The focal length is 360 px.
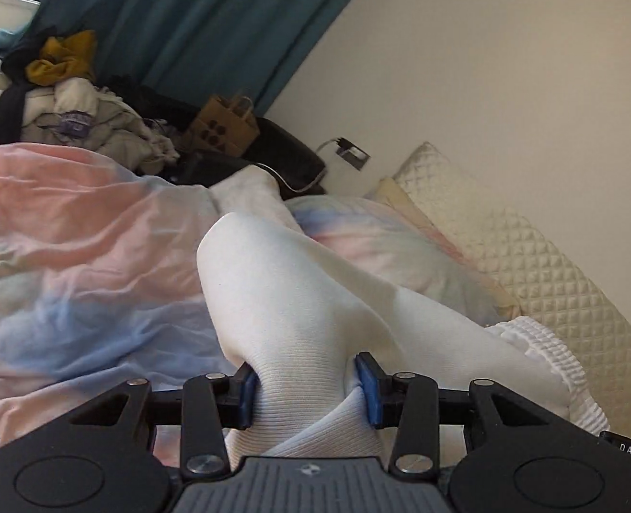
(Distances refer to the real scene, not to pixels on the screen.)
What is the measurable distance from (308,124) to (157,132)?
0.780 m

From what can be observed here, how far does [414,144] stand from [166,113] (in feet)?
3.761

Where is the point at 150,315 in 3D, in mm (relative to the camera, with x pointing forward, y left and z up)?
(454, 228, -80)

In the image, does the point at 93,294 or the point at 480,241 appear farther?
the point at 480,241

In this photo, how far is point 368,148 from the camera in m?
1.559

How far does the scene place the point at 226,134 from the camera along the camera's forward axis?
1.561 meters

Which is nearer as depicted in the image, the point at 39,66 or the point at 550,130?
the point at 39,66

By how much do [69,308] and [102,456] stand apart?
0.399 m

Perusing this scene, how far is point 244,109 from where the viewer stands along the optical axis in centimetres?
155.1

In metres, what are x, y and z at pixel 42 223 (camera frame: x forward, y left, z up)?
(0.420, 0.408, 0.056)

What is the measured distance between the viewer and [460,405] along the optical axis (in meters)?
0.090

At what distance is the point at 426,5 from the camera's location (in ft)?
4.635

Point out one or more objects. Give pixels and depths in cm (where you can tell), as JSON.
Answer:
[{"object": "white garment", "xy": [308, 305]}, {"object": "bed", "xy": [68, 276], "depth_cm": 39.3}]

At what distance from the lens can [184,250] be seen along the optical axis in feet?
1.993

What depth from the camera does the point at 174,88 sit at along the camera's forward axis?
1513mm

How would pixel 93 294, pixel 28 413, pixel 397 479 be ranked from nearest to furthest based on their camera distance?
pixel 397 479 < pixel 28 413 < pixel 93 294

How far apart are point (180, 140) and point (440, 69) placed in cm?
122.5

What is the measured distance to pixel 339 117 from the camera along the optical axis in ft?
5.484
